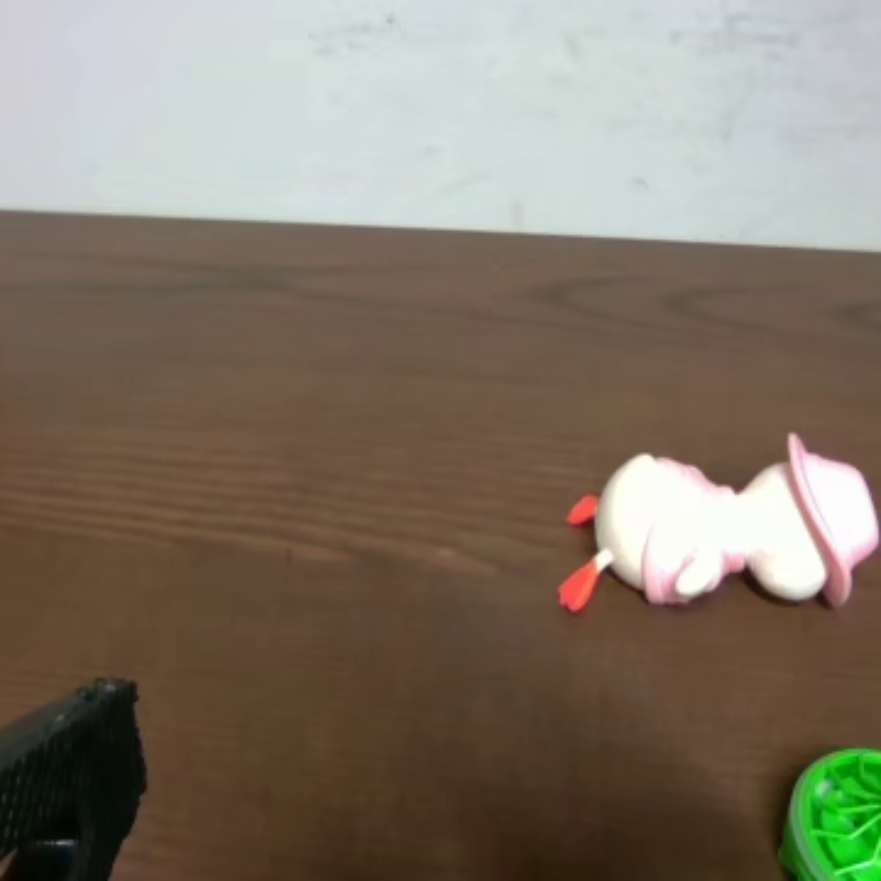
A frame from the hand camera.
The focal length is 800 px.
(1) If something is placed just right of the pink duck toy at <686, 529> in the picture, is it on the side of the pink duck toy at <686, 529> that faces the green round toy at <850, 823>?
Solution: Yes.
(2) Suppose a sheet of paper hides the photo's right half. Would most of the green round toy at <850, 823> be hidden?
Solution: Yes.
(3) Where should a highlight box go to cover the pink duck toy at <686, 529>, left or right?
Solution: Right.
